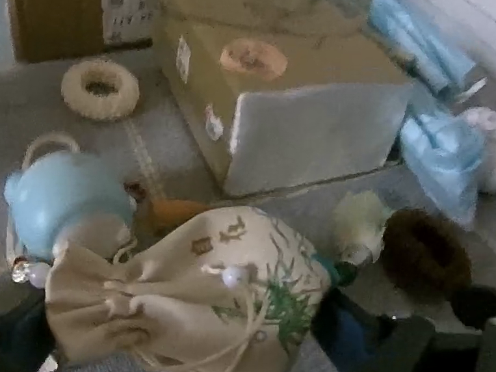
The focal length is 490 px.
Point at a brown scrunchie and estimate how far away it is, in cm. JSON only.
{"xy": [424, 252], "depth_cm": 18.9}
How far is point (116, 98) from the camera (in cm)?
25.5
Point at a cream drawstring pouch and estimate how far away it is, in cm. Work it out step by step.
Position in the image: (196, 291)
Edges: (54, 263), (313, 318)
Size in pixels = √((313 − 54)² + (318 − 263)²) = 265 px
Physical size ≈ 6.9 cm
Distance from the camera = focal length × physical size ÷ size in pixels = 490 × 6.9 ÷ 265 = 12.8 cm
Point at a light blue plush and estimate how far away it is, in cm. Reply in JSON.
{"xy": [66, 200], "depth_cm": 16.5}
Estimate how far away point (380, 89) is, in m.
0.20
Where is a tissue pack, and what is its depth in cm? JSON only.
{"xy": [281, 90], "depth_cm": 19.0}
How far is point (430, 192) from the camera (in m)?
0.22
